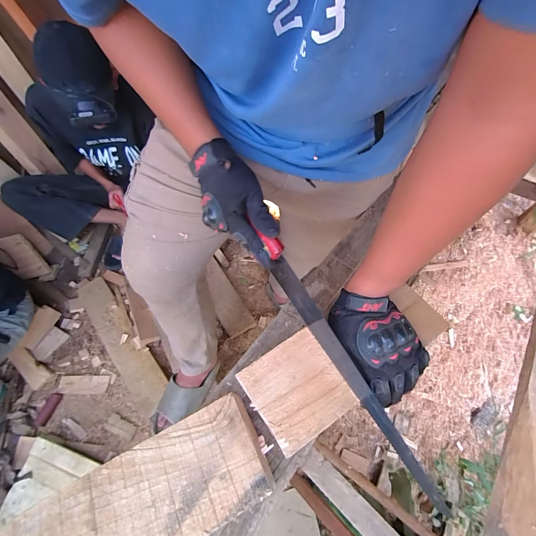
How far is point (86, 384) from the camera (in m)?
1.060
